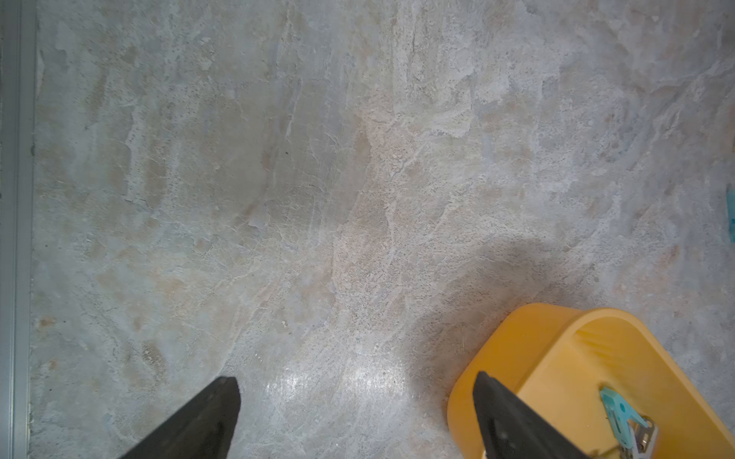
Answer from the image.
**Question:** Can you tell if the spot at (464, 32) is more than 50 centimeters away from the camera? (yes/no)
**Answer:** No

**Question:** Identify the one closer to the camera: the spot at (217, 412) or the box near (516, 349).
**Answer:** The spot at (217, 412)

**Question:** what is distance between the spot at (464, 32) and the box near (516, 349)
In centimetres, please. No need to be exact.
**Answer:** Roughly 24 centimeters

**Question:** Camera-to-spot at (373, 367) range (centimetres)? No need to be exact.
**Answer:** Roughly 21 centimeters

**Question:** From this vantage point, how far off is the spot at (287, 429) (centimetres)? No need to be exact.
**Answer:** Roughly 20 centimeters

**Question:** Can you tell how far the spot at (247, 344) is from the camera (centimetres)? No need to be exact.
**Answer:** Roughly 19 centimeters

